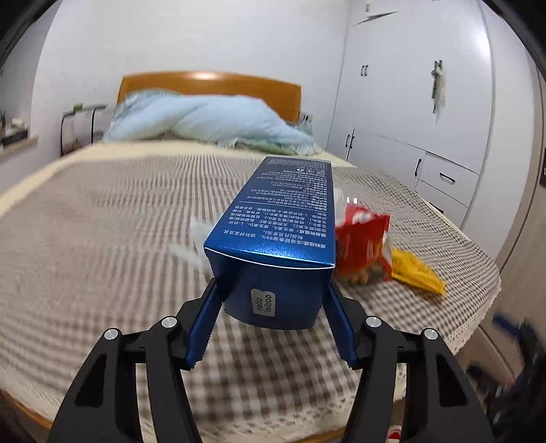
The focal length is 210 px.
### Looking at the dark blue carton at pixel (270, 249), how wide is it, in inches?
2.4 inches

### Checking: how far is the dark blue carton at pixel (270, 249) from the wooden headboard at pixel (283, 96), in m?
2.102 metres

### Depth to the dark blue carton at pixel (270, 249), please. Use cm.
9.0 centimetres

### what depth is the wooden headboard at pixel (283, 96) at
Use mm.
1739 millimetres

